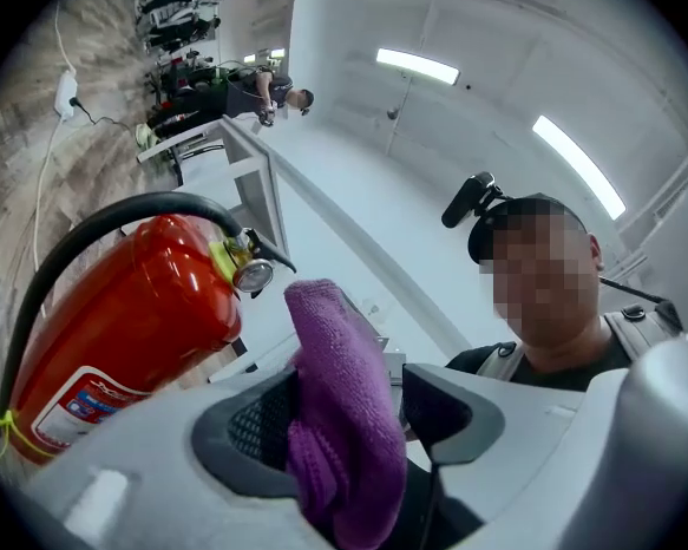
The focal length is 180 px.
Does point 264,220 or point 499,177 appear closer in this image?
point 264,220

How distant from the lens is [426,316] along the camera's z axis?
4.639ft

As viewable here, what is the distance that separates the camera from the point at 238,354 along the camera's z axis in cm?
106.5

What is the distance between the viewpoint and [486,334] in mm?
1290

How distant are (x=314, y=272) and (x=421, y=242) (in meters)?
1.088

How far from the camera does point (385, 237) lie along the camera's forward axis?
1634 mm

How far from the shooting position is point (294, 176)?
208.0cm

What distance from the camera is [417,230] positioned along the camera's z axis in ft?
5.788

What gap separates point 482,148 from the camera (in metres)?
1.627

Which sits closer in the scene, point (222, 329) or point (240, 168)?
point (222, 329)

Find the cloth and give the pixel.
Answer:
(338, 419)

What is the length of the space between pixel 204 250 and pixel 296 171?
2.321 metres

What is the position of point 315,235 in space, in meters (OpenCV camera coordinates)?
(-0.270, -0.379, 1.678)

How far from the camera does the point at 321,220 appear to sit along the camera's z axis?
5.880ft

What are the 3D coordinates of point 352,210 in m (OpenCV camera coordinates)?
(0.082, -0.651, 1.750)

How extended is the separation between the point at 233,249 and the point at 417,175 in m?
2.941

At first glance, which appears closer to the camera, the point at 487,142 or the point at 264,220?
the point at 264,220

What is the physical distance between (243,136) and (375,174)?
1.811 m
